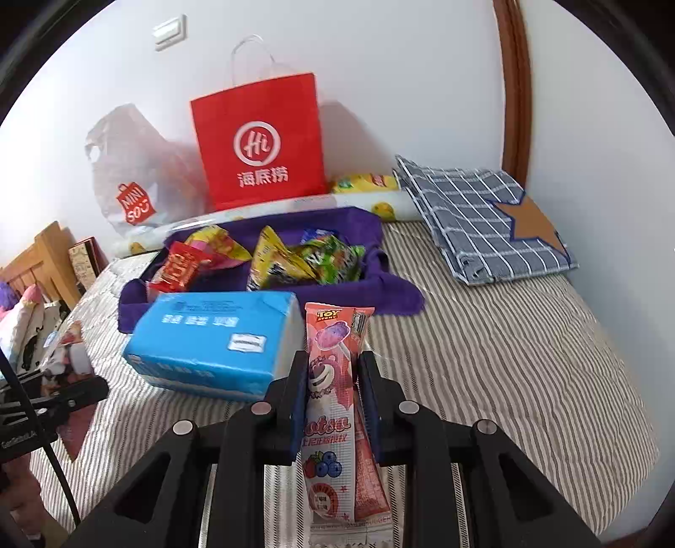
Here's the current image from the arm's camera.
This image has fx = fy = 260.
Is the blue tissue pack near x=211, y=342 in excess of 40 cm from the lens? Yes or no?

no

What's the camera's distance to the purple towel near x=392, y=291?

0.265 m from the camera.

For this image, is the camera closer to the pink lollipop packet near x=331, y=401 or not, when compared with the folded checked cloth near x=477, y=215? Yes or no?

yes

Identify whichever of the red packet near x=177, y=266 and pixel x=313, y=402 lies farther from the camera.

It would be the red packet near x=177, y=266.

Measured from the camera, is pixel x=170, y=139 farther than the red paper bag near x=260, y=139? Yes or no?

yes

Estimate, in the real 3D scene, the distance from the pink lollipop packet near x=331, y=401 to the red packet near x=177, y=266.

0.255 m or so.

